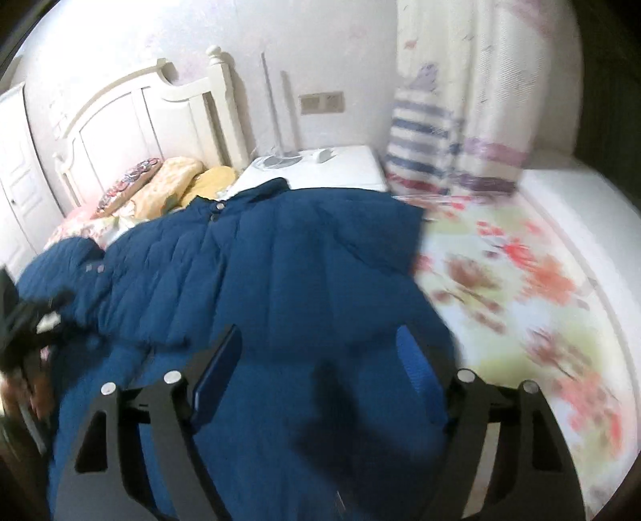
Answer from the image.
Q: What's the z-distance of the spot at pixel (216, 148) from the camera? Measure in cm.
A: 94.2 cm
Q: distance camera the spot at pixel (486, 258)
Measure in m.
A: 0.246 m
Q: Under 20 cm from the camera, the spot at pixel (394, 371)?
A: yep
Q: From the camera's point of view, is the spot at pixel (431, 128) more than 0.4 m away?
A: yep
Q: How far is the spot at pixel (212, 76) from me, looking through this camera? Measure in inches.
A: 27.2 in
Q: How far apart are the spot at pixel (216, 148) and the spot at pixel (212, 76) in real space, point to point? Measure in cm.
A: 33.5 cm
